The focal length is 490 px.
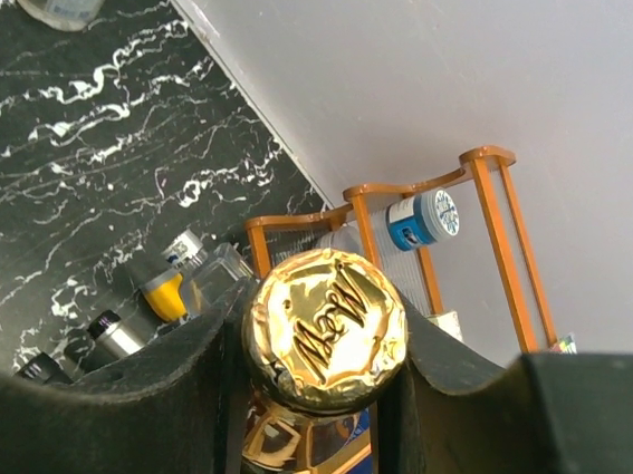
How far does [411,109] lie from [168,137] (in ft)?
1.046

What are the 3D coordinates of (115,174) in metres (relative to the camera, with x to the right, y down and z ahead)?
(-0.232, -0.073, 0.571)

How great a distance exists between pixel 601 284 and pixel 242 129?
0.553 m

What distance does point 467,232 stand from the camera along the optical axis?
70.5cm

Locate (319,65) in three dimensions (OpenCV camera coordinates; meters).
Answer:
(0.005, -0.237, 0.665)

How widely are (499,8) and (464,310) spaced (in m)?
0.473

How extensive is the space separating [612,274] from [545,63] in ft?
1.009

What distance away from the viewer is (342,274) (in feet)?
0.334

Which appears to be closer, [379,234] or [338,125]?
[379,234]

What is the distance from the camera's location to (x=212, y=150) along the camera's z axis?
665mm

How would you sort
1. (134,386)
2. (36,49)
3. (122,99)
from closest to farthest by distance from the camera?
(134,386) < (36,49) < (122,99)

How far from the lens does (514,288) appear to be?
0.487 m

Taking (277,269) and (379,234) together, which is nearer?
(277,269)

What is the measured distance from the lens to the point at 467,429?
0.047 metres

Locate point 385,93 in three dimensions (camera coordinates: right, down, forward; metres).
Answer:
(0.093, -0.193, 0.642)

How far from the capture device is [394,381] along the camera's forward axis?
81 mm

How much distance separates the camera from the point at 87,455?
48 millimetres

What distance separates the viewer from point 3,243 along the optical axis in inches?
19.00

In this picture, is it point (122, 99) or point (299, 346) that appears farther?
point (122, 99)

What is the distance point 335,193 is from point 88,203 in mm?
368

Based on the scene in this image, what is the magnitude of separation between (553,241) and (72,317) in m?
0.597

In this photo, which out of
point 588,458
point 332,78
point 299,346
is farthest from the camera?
point 332,78

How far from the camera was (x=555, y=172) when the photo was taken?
59.1cm
